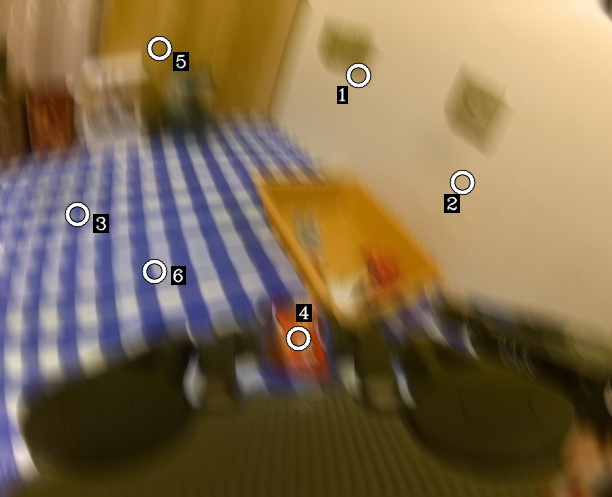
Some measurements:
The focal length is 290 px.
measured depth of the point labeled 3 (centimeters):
37.0
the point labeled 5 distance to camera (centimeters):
51.4
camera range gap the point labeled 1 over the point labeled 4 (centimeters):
40.0
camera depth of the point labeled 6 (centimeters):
34.2
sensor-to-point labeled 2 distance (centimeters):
40.2
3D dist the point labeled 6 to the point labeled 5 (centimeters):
55.4
